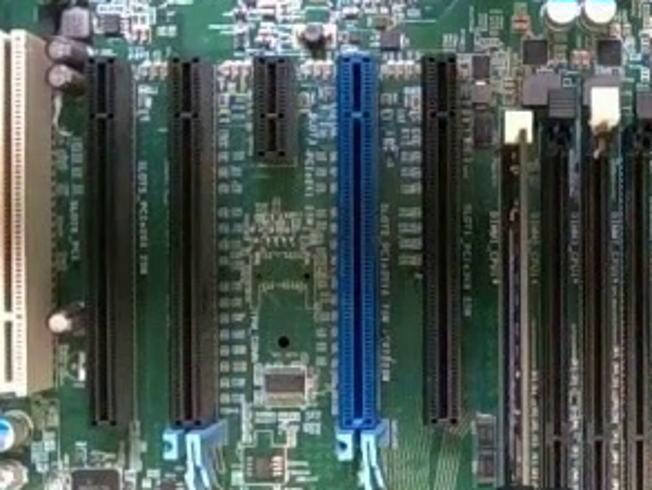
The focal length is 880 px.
So how far away from us is the spot at (x=483, y=1) in this picture (cm)? No need to be exact. -> 22 cm
So how far away from us is the spot at (x=219, y=38) in this picture (cm)? No need to be exact. -> 23 cm
So how far away from us is the spot at (x=597, y=337) in this picture (cm)? No need to be exact. -> 21 cm
So how far away from us is the spot at (x=552, y=181) in this picture (cm)? No need to be exact. -> 21 cm
So how far away from us is the spot at (x=232, y=397) in this picture (cm)? No need to be exact. -> 23 cm
